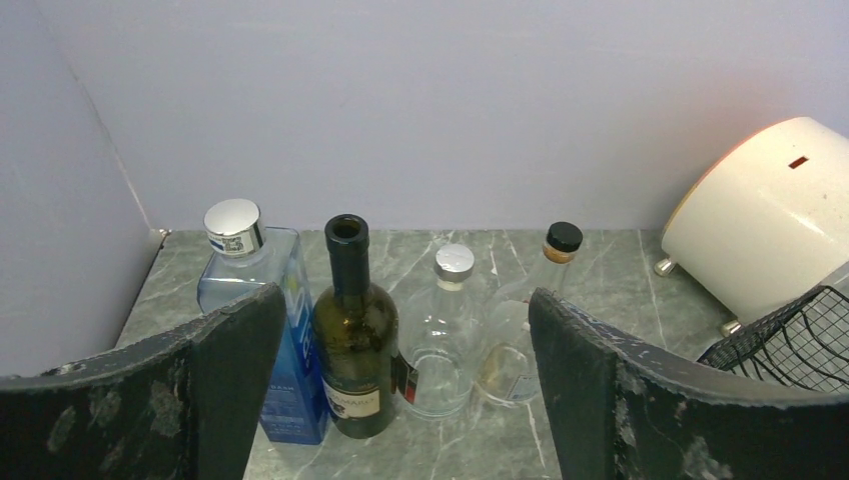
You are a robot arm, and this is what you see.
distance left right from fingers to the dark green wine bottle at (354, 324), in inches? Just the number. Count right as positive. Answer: -1.9
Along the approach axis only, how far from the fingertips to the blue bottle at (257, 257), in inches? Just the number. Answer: 3.4
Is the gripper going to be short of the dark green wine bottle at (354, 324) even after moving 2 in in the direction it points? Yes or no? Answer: yes
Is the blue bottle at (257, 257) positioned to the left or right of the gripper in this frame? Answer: left
